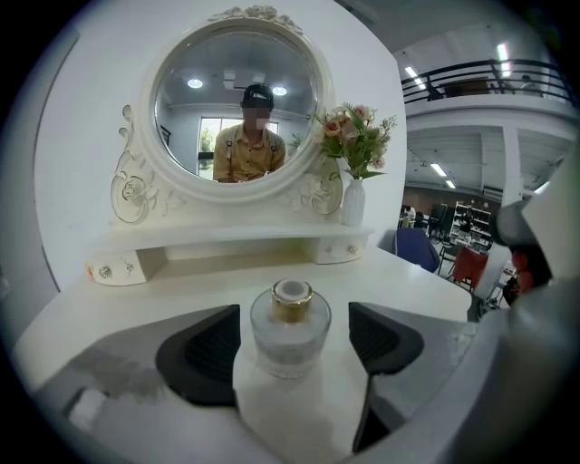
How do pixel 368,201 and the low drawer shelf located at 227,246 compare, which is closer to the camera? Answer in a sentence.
Of pixel 368,201 and the low drawer shelf located at 227,246, nearest the camera position is the low drawer shelf located at 227,246.

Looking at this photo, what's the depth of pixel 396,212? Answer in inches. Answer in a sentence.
The estimated depth of pixel 396,212 from the camera is 26.8 in.

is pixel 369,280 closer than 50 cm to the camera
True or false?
true

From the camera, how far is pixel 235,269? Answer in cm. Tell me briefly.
Looking through the camera, pixel 235,269 is about 28.6 cm away.

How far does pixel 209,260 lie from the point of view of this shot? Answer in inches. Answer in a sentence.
From the viewpoint of this photo, pixel 209,260 is 12.1 in away.

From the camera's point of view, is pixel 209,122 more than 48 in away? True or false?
true

